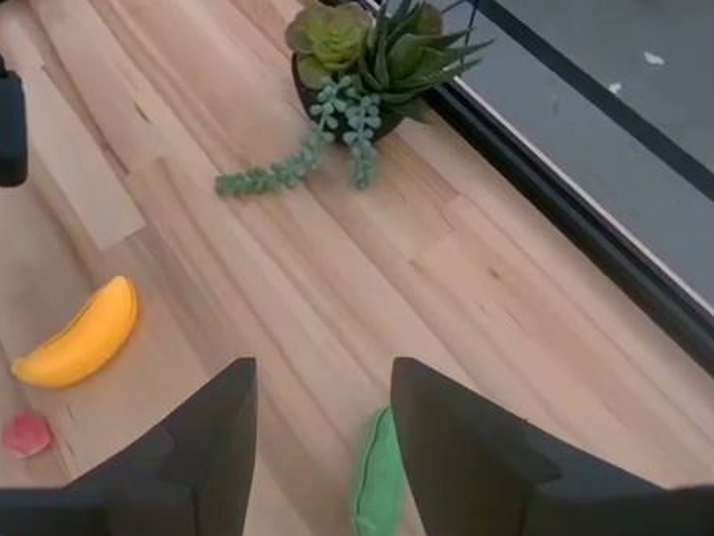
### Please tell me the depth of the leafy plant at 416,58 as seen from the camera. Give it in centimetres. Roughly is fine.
approx. 33 centimetres

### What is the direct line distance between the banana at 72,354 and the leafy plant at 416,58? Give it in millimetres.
approx. 294 millimetres

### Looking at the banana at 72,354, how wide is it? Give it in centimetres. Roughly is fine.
approx. 3 centimetres

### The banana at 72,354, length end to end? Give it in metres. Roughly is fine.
approx. 0.09 metres

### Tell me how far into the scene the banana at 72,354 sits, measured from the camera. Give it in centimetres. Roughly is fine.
approx. 33 centimetres

